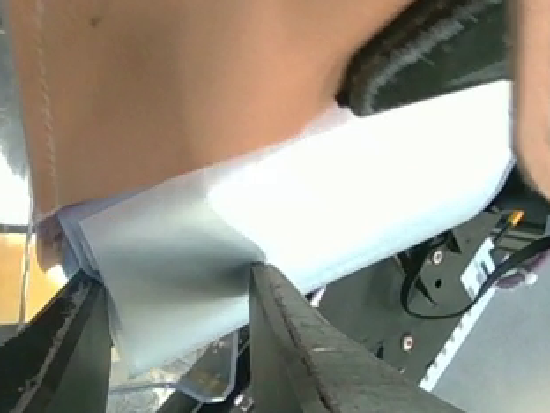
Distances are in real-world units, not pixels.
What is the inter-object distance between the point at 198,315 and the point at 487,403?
0.45 m

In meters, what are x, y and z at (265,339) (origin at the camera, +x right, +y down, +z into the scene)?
(-0.002, 0.020, 0.115)

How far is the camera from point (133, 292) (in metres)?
0.14

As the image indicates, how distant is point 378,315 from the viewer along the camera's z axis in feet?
1.50

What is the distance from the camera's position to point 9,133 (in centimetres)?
29.2

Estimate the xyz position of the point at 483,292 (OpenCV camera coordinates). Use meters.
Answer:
(0.135, 0.056, 0.521)

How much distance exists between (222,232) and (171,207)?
1.4cm

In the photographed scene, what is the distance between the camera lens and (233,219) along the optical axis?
142 mm

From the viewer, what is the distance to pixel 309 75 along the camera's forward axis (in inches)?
4.26

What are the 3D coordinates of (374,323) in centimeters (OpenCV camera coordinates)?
(5.6, 6.8, 45.5)

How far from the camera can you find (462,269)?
1.640ft

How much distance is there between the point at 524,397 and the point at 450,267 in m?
0.16

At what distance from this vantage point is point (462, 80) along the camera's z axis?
0.380 feet

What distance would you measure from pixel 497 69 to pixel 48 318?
76 millimetres

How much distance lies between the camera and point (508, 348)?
1.846ft

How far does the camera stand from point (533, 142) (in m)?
0.07

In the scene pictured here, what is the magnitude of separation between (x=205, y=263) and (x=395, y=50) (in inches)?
2.34
